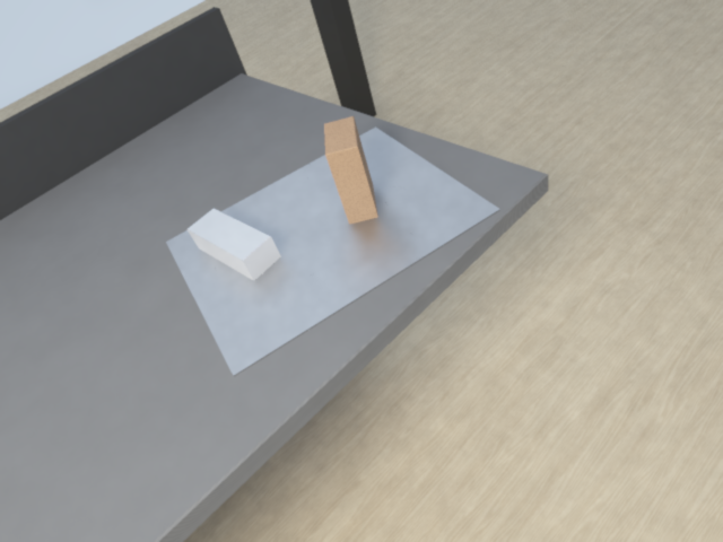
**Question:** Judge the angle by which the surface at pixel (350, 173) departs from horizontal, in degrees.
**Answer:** 90

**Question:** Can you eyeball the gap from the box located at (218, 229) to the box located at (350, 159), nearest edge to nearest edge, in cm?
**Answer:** 9

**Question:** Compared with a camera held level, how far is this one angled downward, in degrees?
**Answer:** 44

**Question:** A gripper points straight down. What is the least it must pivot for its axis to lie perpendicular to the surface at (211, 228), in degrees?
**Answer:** 0

